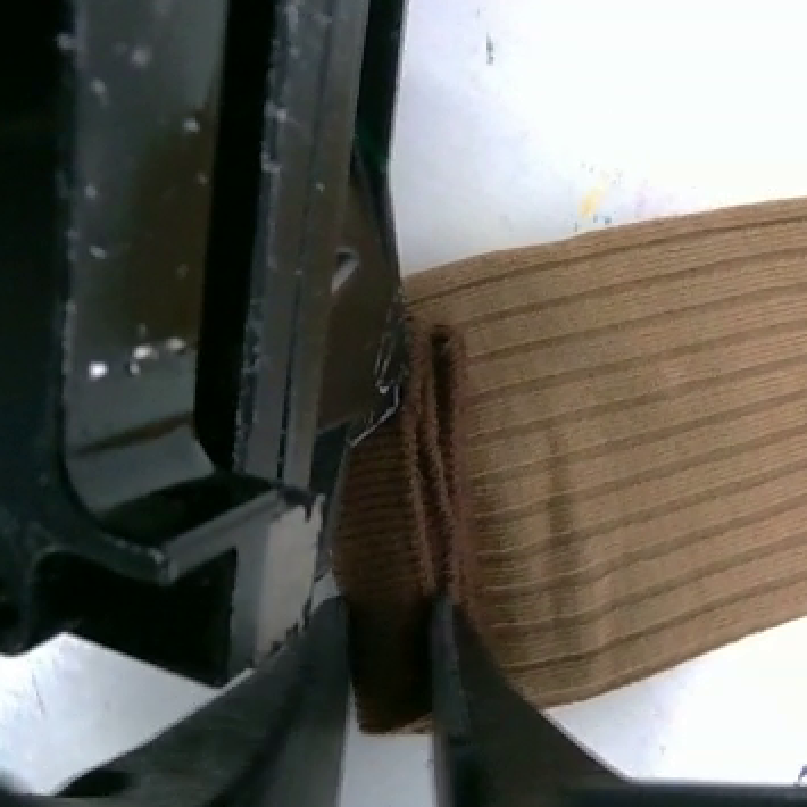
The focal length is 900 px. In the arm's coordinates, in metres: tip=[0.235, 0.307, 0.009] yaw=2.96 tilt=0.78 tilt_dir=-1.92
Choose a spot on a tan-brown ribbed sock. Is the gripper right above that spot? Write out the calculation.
Tan-brown ribbed sock: at (726, 421)
Where the gripper would land: (381, 582)
Error right in the picture ≈ 0.062 m
Error up in the picture ≈ 0.027 m
Picture right, in the arm's axes = (cos(yaw), sin(yaw)) = (cos(2.96), sin(2.96)) = (-0.984, 0.181)
Picture up, in the arm's axes = (-sin(yaw), cos(yaw)) = (-0.181, -0.984)
Move = error right × picture right + error up × picture up = 0.062 × (-0.984, 0.181) + 0.027 × (-0.181, -0.984) = (-0.066, -0.015) m
Target = tip + move = (0.235, 0.307) + (-0.066, -0.015) = (0.169, 0.292) m
Length of the move = √((-0.066)² + (-0.015)²) = 0.068 m
Lined up (within 0.02 m)? 0.068 ≥ 0.02, so no
